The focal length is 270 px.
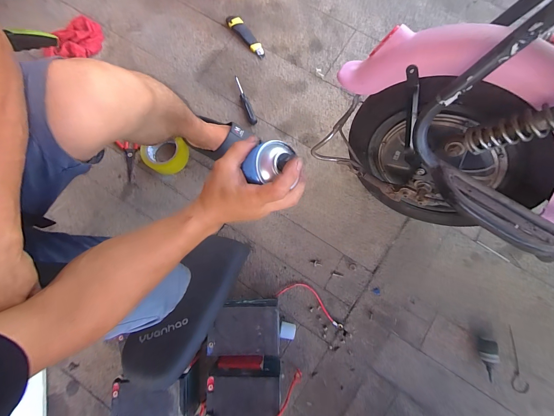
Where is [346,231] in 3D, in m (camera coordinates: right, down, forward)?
(0.176, 0.059, 0.681)

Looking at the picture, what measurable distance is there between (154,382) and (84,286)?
0.949 feet

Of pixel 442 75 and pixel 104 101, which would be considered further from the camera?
pixel 442 75

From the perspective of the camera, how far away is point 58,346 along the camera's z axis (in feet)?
0.919

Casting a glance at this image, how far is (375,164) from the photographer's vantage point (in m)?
0.598

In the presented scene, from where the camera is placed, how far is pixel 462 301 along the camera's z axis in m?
0.630

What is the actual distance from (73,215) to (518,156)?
0.979 m

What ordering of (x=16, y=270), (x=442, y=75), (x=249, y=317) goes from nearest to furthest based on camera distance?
(x=16, y=270) → (x=442, y=75) → (x=249, y=317)

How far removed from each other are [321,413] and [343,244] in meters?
0.367

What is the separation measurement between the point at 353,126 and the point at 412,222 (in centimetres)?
30.5

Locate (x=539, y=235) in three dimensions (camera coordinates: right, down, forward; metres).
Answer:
(0.356, 0.038, 0.364)

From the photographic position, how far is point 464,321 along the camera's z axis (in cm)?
61.4

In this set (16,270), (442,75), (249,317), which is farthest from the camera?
(249,317)

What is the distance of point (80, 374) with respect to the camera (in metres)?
0.619

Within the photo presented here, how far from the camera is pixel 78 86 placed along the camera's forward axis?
285mm

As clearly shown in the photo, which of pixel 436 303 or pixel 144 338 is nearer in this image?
pixel 144 338

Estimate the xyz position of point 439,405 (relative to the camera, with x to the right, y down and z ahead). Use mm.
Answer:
(349, 422, 575)

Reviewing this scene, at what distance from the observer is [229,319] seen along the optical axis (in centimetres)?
54.9

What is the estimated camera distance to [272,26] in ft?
2.676

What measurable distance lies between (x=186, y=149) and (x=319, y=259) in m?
0.448

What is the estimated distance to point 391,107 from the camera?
0.480 m

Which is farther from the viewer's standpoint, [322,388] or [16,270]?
[322,388]

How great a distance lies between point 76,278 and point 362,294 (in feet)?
1.839
